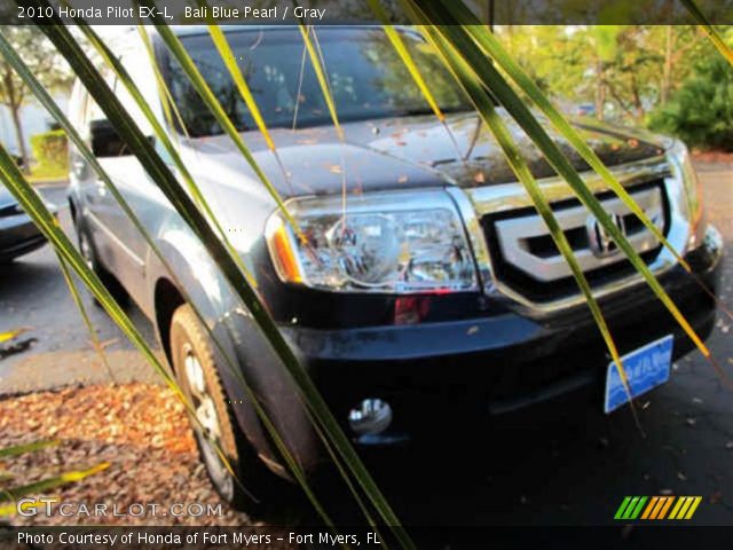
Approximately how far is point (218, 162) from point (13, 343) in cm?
290

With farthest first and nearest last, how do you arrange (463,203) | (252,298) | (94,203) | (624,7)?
(94,203) > (463,203) > (624,7) > (252,298)

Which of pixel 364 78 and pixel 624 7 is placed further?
pixel 364 78

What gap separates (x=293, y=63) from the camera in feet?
8.66

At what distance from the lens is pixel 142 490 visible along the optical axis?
2203 millimetres

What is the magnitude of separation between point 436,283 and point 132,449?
1657 millimetres

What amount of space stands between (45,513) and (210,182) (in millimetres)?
1362

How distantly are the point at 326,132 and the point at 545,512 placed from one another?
64.7 inches

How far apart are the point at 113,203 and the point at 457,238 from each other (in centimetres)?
192

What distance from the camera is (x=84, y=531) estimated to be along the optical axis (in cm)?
200

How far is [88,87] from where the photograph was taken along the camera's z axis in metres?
0.37

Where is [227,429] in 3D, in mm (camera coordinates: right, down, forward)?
(-444, 491, 1824)

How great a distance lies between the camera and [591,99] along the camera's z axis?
703 inches

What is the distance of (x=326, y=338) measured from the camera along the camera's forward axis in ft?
5.08

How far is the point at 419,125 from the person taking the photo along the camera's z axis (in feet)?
7.67

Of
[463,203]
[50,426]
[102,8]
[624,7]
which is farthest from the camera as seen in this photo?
[50,426]

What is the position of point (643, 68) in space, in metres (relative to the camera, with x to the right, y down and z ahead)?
(8.15, -6.09, 16.84)

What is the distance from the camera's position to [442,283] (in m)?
1.61

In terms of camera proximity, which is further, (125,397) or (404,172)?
(125,397)

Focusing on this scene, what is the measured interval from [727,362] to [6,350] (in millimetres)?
4378

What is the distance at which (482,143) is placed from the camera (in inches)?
76.9

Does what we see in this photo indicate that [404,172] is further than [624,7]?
Yes

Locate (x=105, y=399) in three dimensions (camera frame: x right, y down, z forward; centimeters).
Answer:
(-134, 64, 295)
